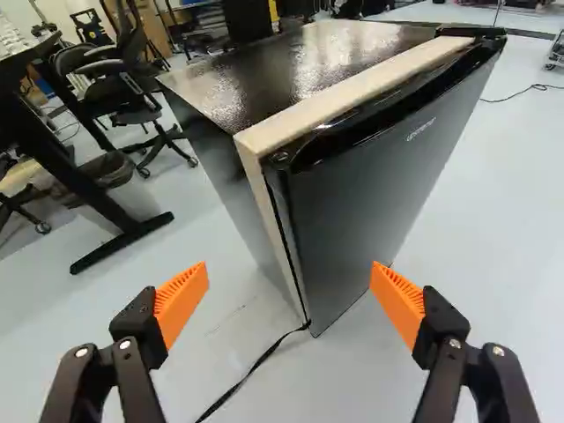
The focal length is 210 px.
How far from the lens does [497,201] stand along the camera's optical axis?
1.077 meters

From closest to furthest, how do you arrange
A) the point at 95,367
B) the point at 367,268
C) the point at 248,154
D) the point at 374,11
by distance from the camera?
the point at 95,367 → the point at 248,154 → the point at 367,268 → the point at 374,11

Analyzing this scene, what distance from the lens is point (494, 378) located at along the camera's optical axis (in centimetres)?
8.9

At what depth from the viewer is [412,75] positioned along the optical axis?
0.883 feet

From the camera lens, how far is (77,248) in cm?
120.6

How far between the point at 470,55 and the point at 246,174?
0.384 metres

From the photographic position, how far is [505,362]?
3.62 inches

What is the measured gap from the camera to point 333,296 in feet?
1.818

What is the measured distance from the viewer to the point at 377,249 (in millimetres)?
562

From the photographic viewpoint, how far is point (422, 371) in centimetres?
69.7

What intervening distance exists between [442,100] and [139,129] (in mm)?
2637

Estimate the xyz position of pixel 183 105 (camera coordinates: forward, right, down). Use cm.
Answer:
(31.9, -16.5, -17.9)

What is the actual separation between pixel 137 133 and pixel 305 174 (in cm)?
256.4

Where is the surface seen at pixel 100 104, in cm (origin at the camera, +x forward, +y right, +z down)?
(117.1, -110.1, -67.5)

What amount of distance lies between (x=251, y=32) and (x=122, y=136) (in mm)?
2627

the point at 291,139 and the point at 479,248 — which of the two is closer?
the point at 291,139

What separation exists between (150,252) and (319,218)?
118.1cm

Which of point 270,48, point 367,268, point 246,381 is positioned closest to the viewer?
point 270,48

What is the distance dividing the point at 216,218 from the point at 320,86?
1.063 m

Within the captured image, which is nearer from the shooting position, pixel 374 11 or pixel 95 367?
pixel 95 367

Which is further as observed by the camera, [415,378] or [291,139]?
[415,378]

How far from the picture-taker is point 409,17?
12.166 feet

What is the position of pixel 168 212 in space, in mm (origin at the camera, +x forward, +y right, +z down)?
(1234, -724, -52)
